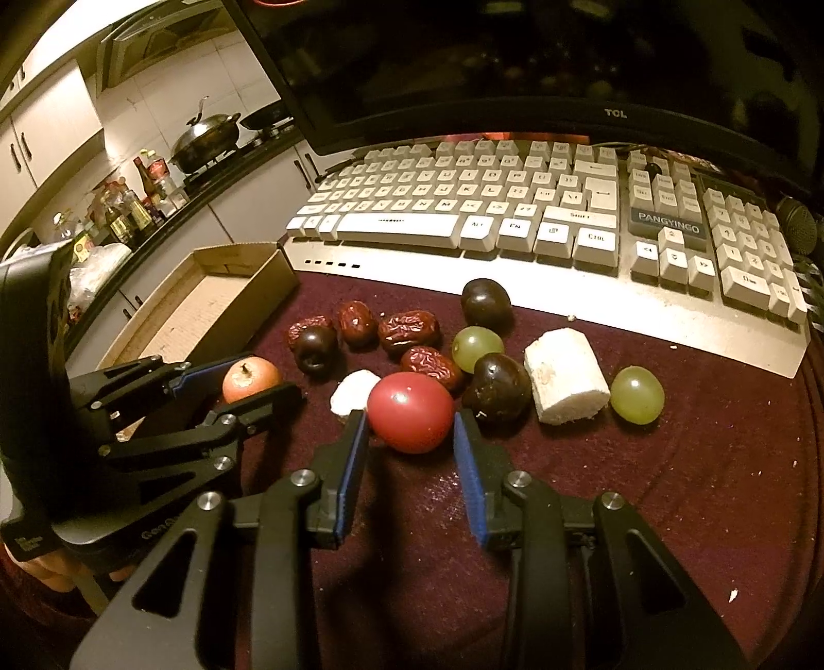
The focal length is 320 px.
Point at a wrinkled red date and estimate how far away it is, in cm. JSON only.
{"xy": [427, 361], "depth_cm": 14.0}
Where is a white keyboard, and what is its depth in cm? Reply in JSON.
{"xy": [573, 229], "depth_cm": 15.7}
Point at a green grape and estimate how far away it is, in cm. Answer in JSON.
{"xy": [636, 394], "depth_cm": 9.7}
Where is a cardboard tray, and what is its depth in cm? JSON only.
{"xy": [212, 303], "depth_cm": 27.3}
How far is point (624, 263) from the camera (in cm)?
14.8
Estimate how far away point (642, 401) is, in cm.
9.5
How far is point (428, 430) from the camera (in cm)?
10.9
